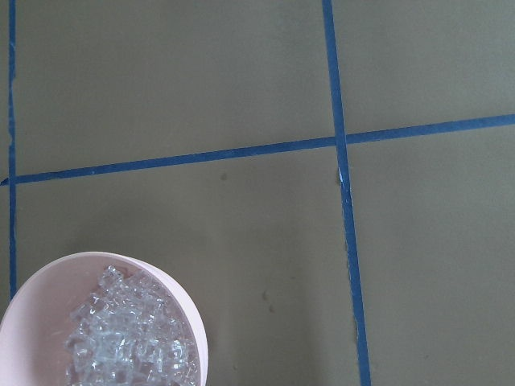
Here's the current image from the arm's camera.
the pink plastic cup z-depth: 14.5 inches
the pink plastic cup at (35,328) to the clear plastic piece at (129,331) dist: 3.7 inches
